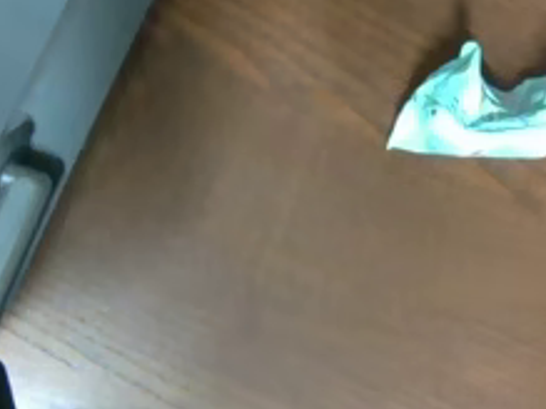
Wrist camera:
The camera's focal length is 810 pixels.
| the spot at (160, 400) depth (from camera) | 475 mm |
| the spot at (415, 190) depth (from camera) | 490 mm |
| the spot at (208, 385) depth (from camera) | 477 mm |
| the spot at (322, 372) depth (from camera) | 482 mm |
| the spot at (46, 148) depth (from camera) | 295 mm |
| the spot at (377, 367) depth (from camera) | 485 mm |
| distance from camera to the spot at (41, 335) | 470 mm |
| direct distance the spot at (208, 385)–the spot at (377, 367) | 97 mm |
